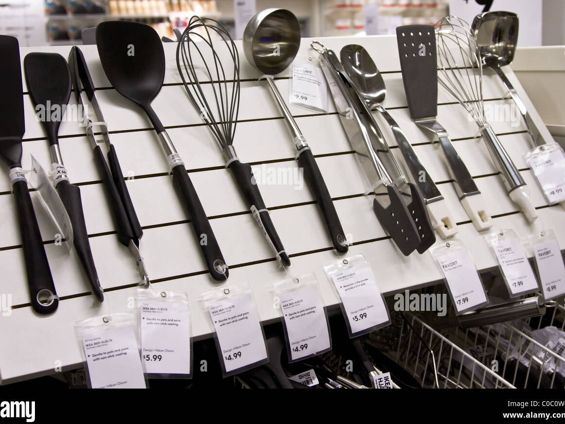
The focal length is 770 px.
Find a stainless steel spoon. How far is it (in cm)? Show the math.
Location: (413, 162)
Edge pixels: (348, 46), (453, 234)
Size in the image = √((453 − 348)² + (234 − 46)²) = 215 px
True size ≈ 28.2 cm
Distance from the camera = focal length × true size / size in the image = 770 × 28.2 / 215 = 101.0 cm
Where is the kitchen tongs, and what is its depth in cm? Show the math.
Location: (110, 167)
Edge pixels: (73, 48), (146, 285)
Size in the image = √((146 − 73)² + (285 − 48)²) = 248 px
True size ≈ 27.2 cm
Distance from the camera = focal length × true size / size in the image = 770 × 27.2 / 248 = 84.5 cm
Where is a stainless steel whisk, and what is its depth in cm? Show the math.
Location: (225, 109)
Edge pixels: (191, 18), (284, 264)
Size in the image = √((284 − 191)² + (264 − 18)²) = 263 px
True size ≈ 32.9 cm
Distance from the camera = focal length × true size / size in the image = 770 × 32.9 / 263 = 96.3 cm
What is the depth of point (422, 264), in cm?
90.7
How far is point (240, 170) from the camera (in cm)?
88.8
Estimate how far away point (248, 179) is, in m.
0.885
